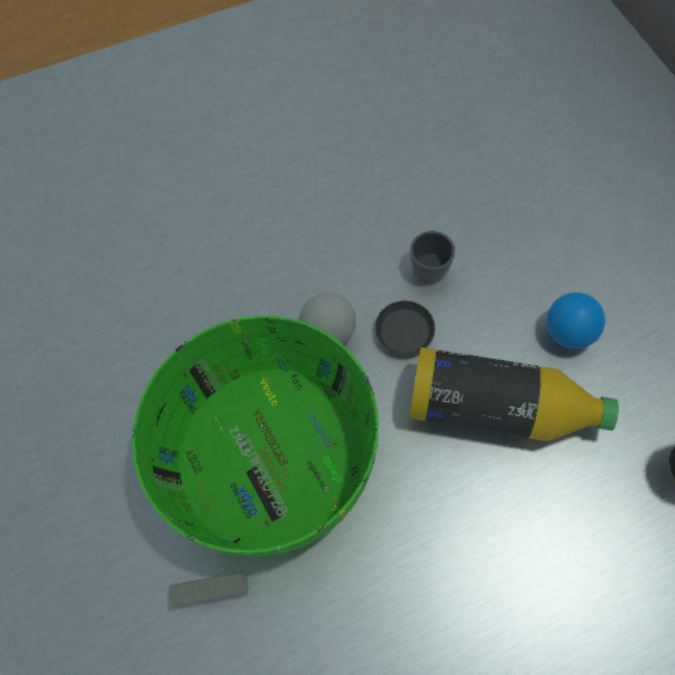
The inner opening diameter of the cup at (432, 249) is 4.1 cm.
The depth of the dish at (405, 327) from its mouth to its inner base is 0.8 cm.
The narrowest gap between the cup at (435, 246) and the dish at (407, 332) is 2.9 cm.
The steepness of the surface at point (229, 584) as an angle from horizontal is 0 degrees.
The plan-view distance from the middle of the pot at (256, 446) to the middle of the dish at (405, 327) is 18.3 cm.
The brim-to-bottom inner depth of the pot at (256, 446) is 9.4 cm.
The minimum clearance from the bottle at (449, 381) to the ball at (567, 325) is 3.5 cm.
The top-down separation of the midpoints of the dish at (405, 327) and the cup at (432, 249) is 8.1 cm.
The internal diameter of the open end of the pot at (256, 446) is 20.0 cm.
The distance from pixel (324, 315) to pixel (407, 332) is 9.8 cm.
